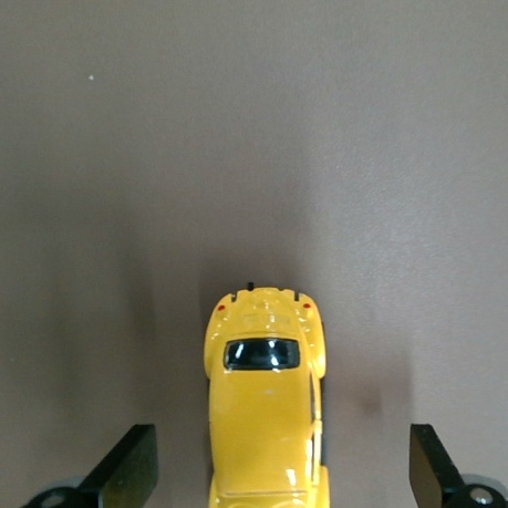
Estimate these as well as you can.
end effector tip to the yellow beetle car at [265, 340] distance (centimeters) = 4.2
